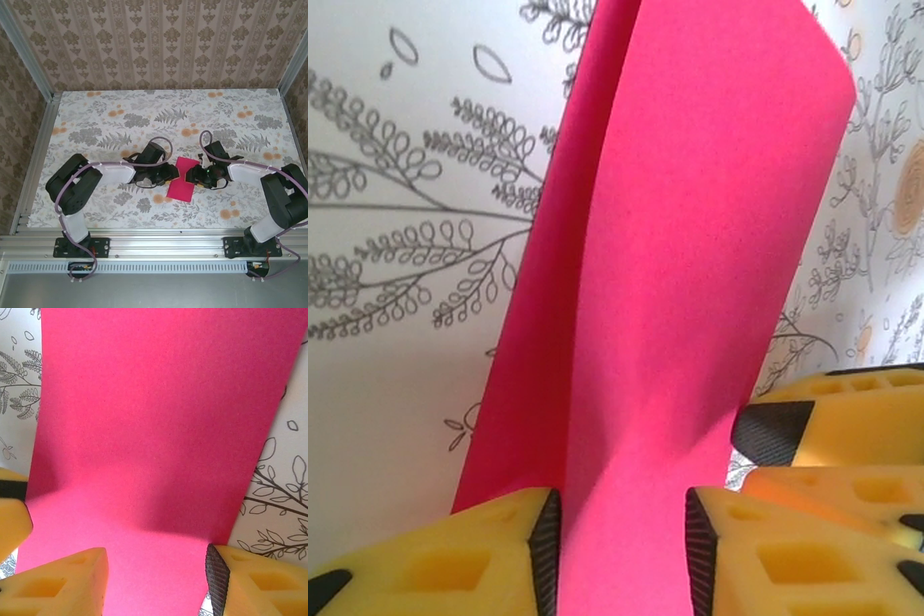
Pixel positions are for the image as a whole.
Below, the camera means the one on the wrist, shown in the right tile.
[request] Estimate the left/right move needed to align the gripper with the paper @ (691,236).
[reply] Probably 1.5 centimetres to the right.
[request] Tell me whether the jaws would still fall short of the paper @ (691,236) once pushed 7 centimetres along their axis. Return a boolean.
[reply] False
